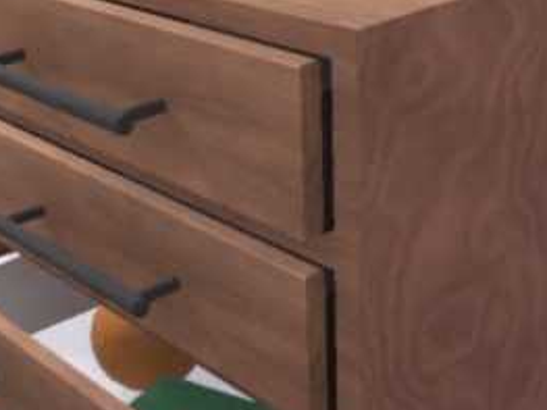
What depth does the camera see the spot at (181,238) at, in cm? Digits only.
60.8

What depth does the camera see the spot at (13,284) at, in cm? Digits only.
83.3

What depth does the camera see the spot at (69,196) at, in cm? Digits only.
68.7

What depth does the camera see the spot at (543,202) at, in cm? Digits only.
61.1

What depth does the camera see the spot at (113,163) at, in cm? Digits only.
66.1

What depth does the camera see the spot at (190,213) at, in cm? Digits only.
60.8

